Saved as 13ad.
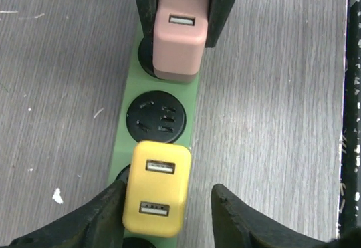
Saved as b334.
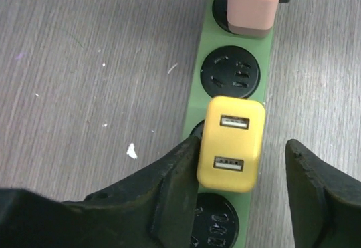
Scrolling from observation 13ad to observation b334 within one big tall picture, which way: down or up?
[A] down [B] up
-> A
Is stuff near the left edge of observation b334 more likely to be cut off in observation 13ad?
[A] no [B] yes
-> B
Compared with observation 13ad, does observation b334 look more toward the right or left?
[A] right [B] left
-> B
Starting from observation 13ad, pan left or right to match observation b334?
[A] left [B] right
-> A
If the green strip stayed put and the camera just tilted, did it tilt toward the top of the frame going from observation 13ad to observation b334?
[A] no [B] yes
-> A
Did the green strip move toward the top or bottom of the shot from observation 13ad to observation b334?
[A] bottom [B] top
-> B
